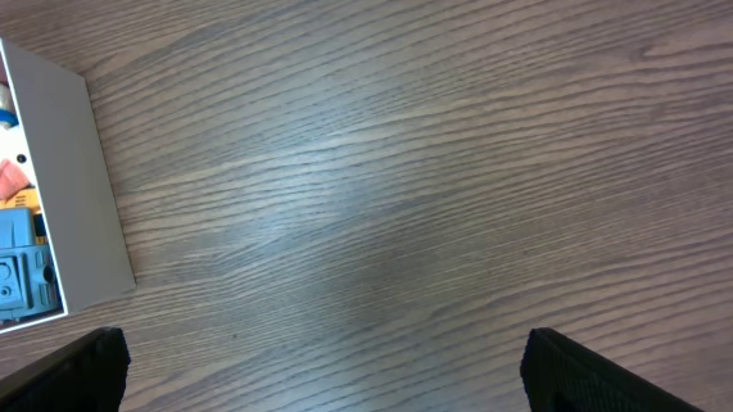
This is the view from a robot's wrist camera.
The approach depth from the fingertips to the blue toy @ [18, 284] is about 16.7 cm.
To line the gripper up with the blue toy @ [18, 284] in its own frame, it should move 21.3 cm left and 10.4 cm down.
